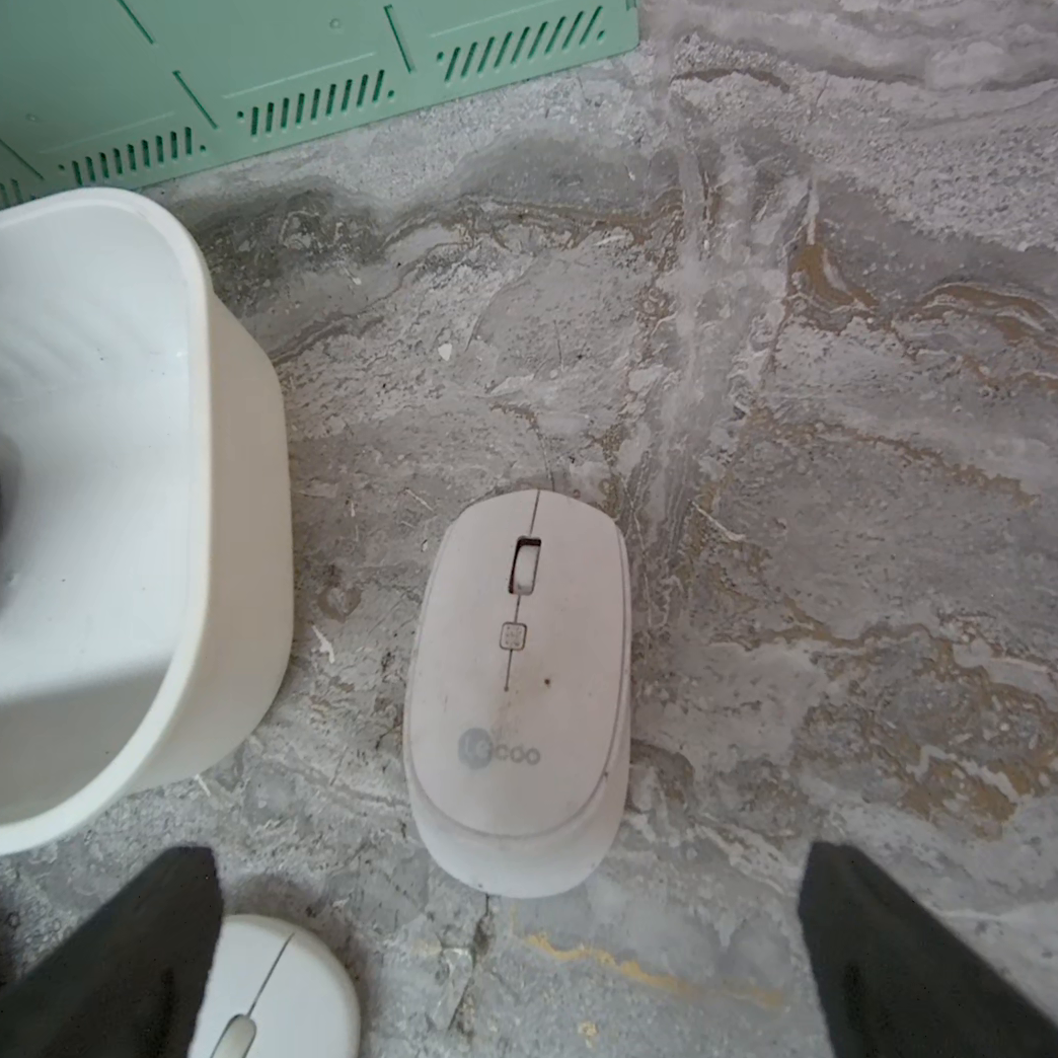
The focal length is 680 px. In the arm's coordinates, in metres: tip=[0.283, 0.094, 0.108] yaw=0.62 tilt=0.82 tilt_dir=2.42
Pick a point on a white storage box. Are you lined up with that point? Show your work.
White storage box: pixel (38, 334)
Spot straight below the gripper: (590, 824)
Gap right in the picture ~ -0.194 m
Gap up in the picture ~ 0.143 m
Picture right, in the arm's axes = (cos(yaw), sin(yaw)) = (cos(0.62), sin(0.62)) = (0.814, 0.581)
Picture up, in the arm's axes = (-sin(yaw), cos(yaw)) = (-0.581, 0.814)
Move = gap right * picture right + gap up * picture up = -0.194 * (0.814, 0.581) + 0.143 * (-0.581, 0.814) = (-0.241, 0.004) m
New position = tip + move = (0.283, 0.094) + (-0.241, 0.004) = (0.042, 0.098) m
Length of the move = sqrt((-0.241)**2 + 0.004**2) = 0.241 m
Lined up (within 0.02 m)? 0.241 >= 0.02, so no
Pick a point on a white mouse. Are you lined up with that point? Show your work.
White mouse: pixel (517, 681)
Spot straight below the gripper: (590, 824)
Gap right in the picture ~ -0.017 m
Gap up in the picture ~ 0.031 m
Picture right, in the arm's axes = (cos(yaw), sin(yaw)) = (cos(0.62), sin(0.62)) = (0.814, 0.581)
Picture up, in the arm's axes = (-sin(yaw), cos(yaw)) = (-0.581, 0.814)
Move = gap right * picture right + gap up * picture up = -0.017 * (0.814, 0.581) + 0.031 * (-0.581, 0.814) = (-0.032, 0.015) m
New position = tip + move = (0.283, 0.094) + (-0.032, 0.015) = (0.251, 0.109) m
Length of the move = sqrt((-0.032)**2 + 0.015**2) = 0.035 m
Lined up (within 0.02 m)? 0.035 >= 0.02, so no
